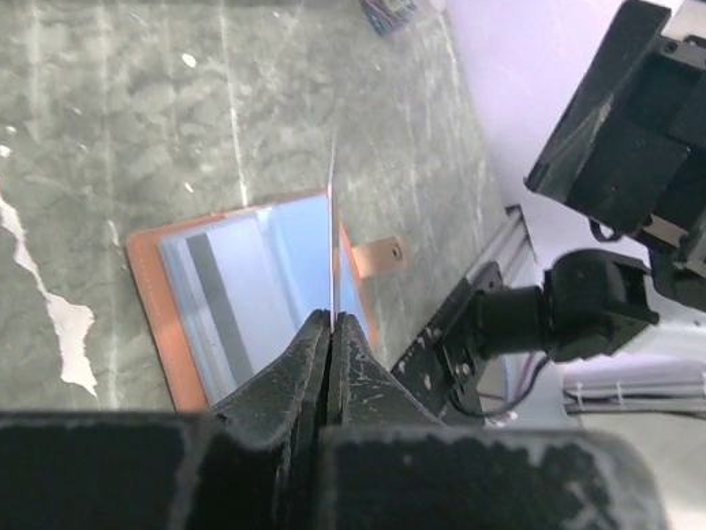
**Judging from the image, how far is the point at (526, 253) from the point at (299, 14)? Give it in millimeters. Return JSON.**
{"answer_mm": 497}

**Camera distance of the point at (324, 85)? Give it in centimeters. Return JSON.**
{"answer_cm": 37.4}

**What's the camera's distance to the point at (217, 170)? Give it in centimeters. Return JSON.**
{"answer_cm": 27.2}

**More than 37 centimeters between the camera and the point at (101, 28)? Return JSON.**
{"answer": false}

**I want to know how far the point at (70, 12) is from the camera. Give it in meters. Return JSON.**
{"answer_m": 0.217}

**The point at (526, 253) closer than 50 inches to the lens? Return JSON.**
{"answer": true}

